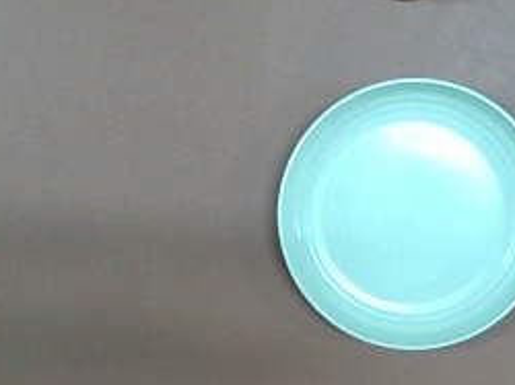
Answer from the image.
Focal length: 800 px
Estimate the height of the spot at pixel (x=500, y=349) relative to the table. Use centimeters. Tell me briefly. Relative to the table, the height of the spot at pixel (x=500, y=349) is 0.0 centimeters.
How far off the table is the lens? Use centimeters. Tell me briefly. The camera is 58.4 centimeters above the table.
